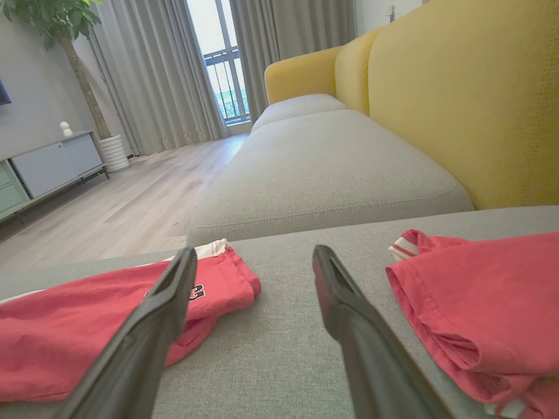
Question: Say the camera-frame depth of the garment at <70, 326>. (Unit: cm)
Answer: 23.1 centimeters

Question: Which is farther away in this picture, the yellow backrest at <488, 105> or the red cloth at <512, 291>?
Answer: the yellow backrest

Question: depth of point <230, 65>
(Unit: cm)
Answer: 350.6 centimeters

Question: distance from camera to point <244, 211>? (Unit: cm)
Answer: 57.1 centimeters

